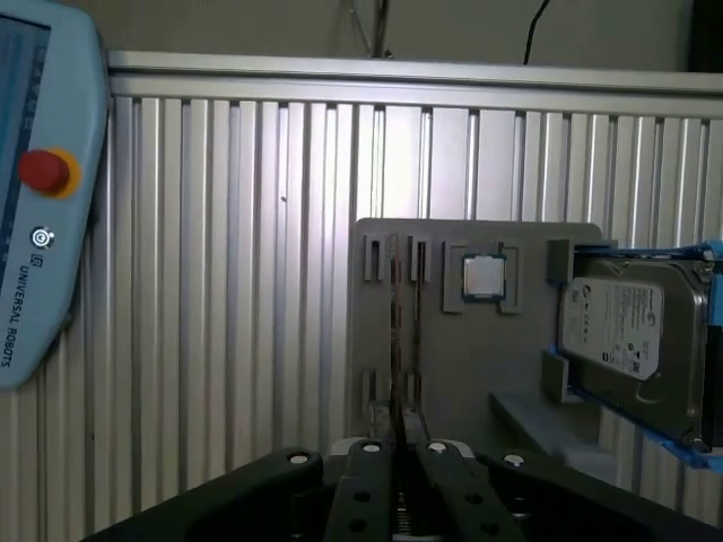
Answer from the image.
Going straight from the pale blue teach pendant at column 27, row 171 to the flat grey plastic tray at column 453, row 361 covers 13.6 inches.
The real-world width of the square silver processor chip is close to 1.3 inches.
